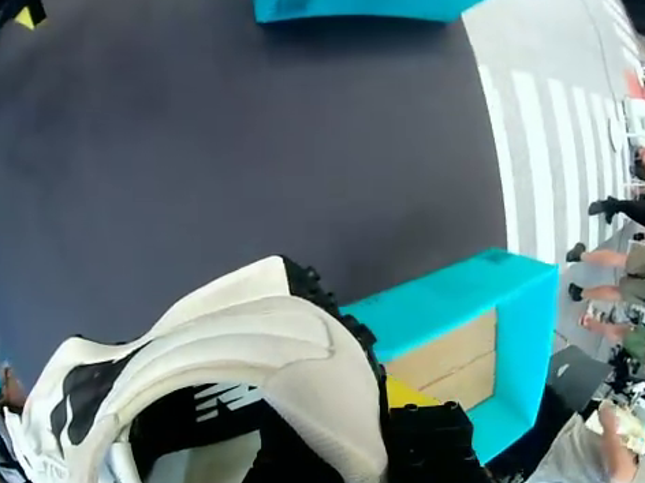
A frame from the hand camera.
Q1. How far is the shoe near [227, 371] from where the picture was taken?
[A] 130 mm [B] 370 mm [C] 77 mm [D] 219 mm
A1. C

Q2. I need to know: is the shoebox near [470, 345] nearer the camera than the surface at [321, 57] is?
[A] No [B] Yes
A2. A

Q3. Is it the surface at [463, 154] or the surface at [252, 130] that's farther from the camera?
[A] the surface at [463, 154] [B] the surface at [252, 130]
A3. A

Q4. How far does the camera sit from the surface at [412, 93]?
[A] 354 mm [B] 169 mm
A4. A

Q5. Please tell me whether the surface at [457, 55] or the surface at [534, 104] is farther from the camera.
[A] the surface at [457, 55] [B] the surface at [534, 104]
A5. B

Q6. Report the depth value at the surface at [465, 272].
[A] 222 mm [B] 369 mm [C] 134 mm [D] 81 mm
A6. B

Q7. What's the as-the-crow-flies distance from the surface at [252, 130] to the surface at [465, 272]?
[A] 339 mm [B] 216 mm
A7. A

